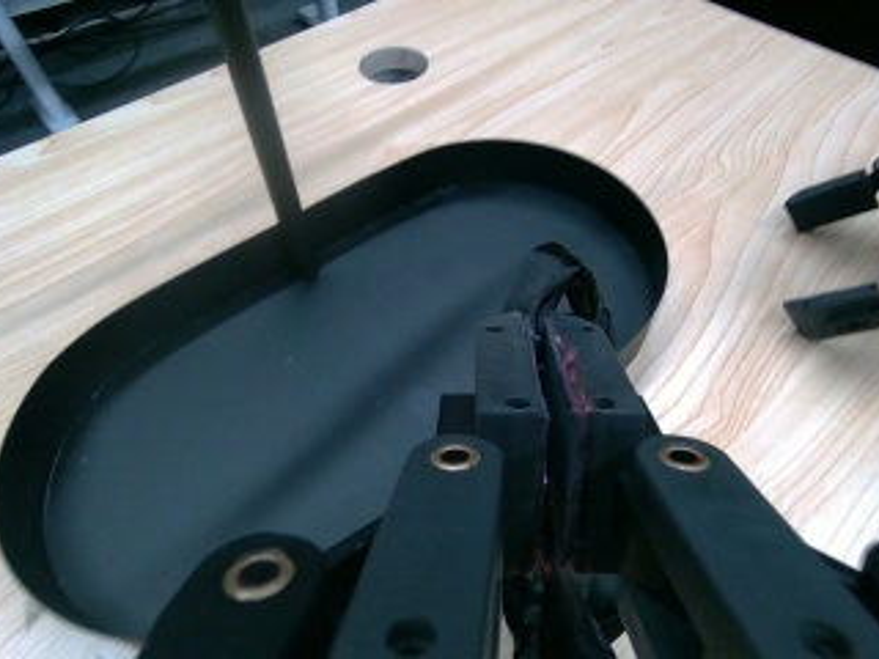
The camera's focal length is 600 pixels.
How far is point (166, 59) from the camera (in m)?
1.626
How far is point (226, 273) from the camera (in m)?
0.278
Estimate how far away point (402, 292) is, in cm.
29.7
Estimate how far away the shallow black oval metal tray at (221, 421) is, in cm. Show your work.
Actual span ~ 29.8 cm
Edge pixels: (0, 547), (639, 204)
Span in the image = sqrt((639 - 0)**2 + (547 - 204)**2) = 725 px
Distance = focal length * actual span / span in the image = 600 * 29.8 / 725 = 24.7 cm
